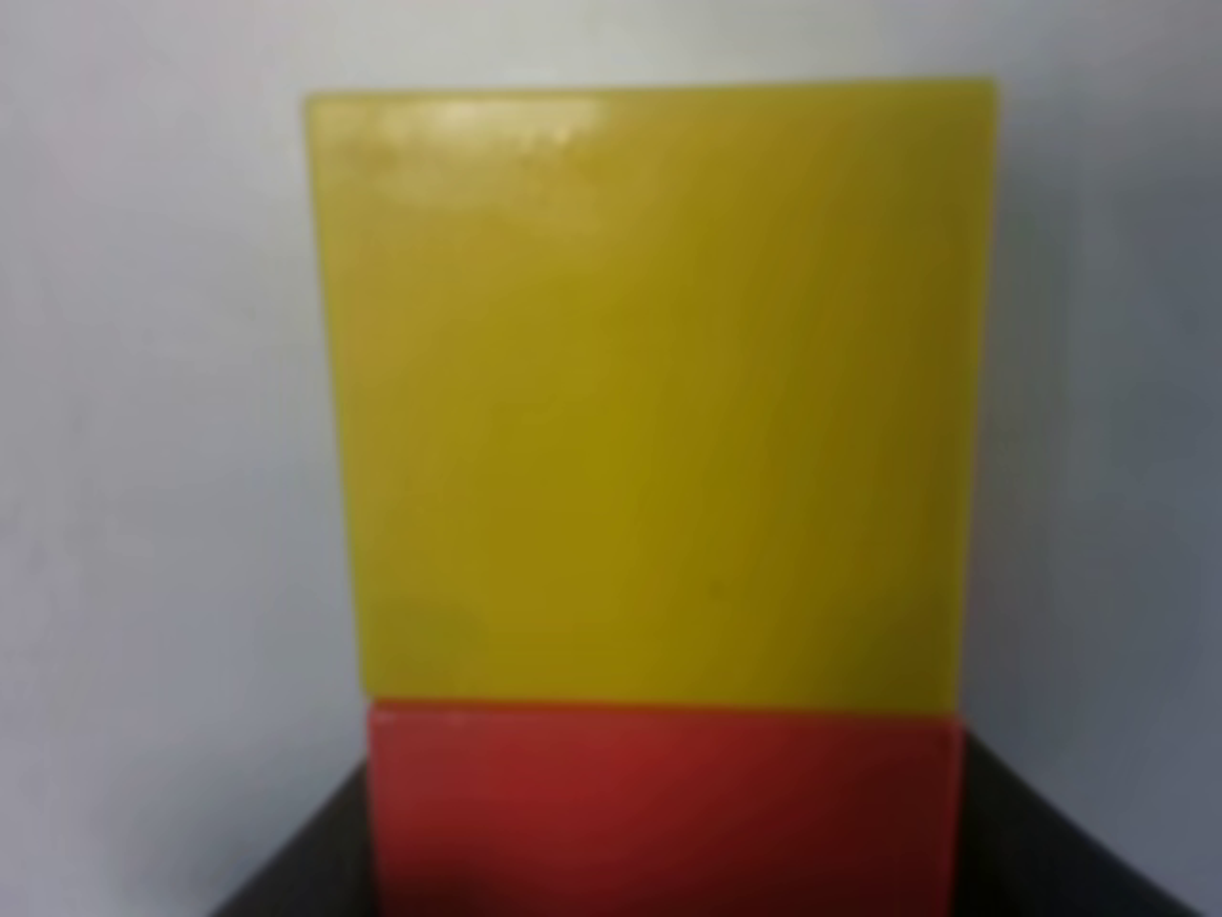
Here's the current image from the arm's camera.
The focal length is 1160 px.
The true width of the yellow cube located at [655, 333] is 0.048 meters.
